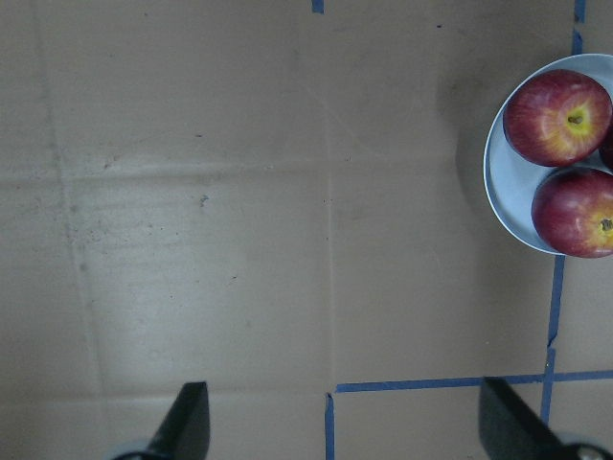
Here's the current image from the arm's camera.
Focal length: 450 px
Is the Euclidean distance from the gripper fingertips to the plate located at [511, 177] greater than 0.23 metres?
(a) No
(b) Yes
=> b
Judging by the photo, are the gripper fingertips left of the apple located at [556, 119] or right of it?
(a) left
(b) right
=> a
Would the fingertips stop short of the apple with the gripper advancing 0.1 metres?
(a) No
(b) Yes
=> b
